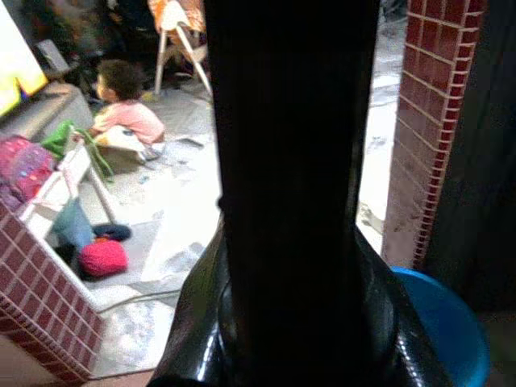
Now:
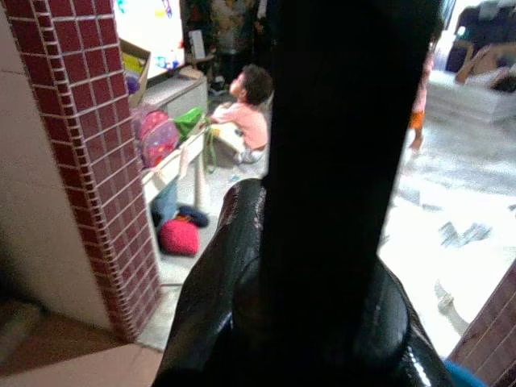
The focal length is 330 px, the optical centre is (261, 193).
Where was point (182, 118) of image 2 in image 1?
[52, 137]
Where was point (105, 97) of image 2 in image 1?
out of view
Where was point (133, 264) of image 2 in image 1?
[48, 306]
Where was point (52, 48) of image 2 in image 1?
out of view
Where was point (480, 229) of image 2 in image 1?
[379, 139]
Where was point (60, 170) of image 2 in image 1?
out of view
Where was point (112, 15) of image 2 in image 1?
out of view
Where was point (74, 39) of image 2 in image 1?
out of view
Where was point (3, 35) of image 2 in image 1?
out of view
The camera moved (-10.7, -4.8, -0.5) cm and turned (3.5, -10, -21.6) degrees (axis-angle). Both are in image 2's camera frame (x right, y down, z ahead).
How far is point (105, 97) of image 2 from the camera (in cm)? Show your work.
Match in image 1: out of view, so can't triangulate
Estimated depth ≈ 64.5 cm
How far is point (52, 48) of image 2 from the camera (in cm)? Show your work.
Match in image 1: out of view, so can't triangulate
Estimated depth ≈ 51.5 cm
